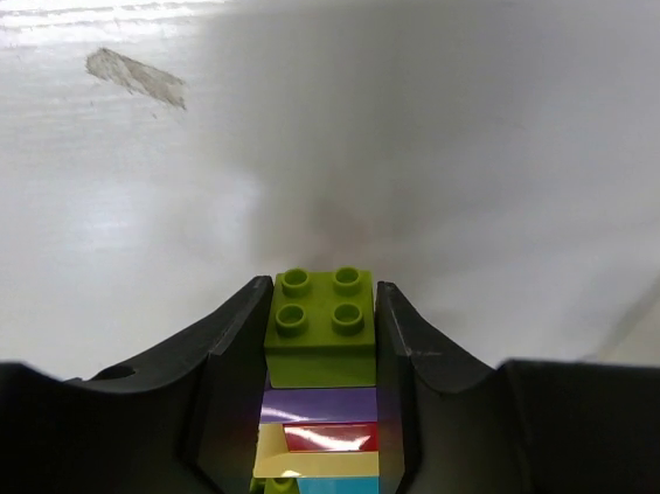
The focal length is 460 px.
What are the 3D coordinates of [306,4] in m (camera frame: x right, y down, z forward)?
(-0.007, -0.074, 0.138)

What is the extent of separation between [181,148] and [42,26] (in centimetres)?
5.2

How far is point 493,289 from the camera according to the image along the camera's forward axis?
0.698 feet

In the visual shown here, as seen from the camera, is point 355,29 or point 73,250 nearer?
point 355,29

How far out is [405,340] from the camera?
0.092 meters

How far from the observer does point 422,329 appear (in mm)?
99

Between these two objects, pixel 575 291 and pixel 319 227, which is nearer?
pixel 319 227

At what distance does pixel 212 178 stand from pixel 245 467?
0.100 meters

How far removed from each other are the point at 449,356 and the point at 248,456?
0.058m

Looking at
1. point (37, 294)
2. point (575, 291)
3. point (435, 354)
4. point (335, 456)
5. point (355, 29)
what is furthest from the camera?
point (575, 291)

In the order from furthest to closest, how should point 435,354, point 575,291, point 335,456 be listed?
point 575,291, point 335,456, point 435,354

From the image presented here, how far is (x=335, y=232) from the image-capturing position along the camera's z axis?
18.6cm

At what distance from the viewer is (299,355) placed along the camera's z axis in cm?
13.0

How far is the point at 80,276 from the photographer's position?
18.6 cm

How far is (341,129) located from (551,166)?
3.38 inches

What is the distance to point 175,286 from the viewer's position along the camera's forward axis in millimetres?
193

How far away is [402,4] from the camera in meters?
0.141

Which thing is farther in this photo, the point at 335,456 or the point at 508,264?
the point at 508,264

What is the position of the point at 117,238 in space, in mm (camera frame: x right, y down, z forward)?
(-82, -3, 178)

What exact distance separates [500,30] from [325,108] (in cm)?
6.3

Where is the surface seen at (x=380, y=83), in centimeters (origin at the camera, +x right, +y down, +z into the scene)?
(1.7, -5.5, 15.4)

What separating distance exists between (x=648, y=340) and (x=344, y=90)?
19.6 cm

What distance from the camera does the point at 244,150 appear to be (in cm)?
16.3
